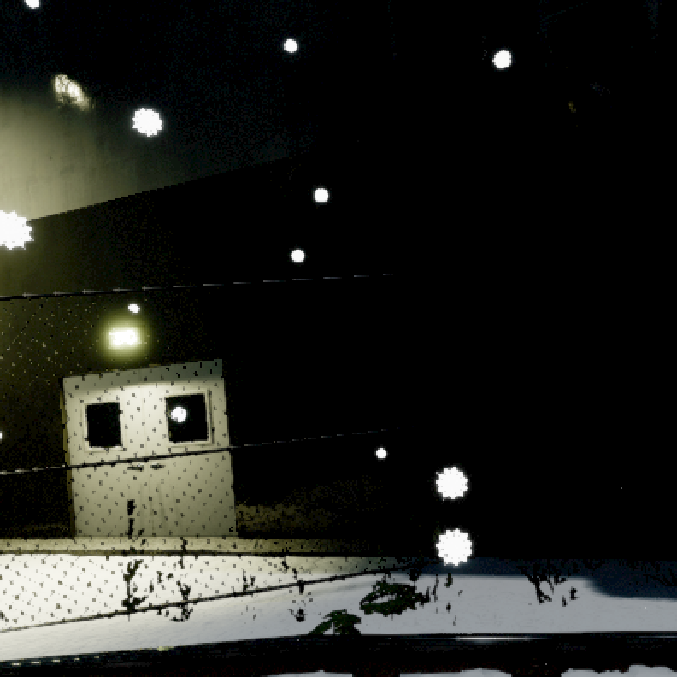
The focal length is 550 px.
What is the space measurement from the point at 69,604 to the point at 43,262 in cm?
542

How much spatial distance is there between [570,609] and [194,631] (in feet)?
9.14

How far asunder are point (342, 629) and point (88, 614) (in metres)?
3.31

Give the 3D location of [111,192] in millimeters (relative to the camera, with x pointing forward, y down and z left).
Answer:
(8757, -2123, 3255)

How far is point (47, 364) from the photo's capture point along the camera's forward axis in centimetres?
920

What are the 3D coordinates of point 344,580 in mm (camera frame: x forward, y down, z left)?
(5337, 2415, -90)

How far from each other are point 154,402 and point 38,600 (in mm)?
2898

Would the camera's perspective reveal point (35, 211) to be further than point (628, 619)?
Yes

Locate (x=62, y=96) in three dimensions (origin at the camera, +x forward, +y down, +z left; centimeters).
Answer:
(924, -365, 411)

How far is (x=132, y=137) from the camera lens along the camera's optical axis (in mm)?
8625

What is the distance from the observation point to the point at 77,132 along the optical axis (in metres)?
9.08

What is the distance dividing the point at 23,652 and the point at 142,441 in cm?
429

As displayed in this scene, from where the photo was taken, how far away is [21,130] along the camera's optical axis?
9.60 meters

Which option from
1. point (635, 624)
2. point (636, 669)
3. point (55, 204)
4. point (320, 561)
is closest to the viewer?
point (636, 669)

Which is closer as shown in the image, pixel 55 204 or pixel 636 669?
pixel 636 669

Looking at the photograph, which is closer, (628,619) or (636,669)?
(636,669)

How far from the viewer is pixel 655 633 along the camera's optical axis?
2.80 metres

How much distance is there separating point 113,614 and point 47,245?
20.3 feet

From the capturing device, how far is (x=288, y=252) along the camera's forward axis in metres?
7.43

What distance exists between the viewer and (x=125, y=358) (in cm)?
854

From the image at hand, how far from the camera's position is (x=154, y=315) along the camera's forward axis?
8334mm

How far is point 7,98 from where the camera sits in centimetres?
975

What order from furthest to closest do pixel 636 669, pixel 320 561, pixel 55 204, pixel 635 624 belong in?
pixel 55 204, pixel 320 561, pixel 635 624, pixel 636 669
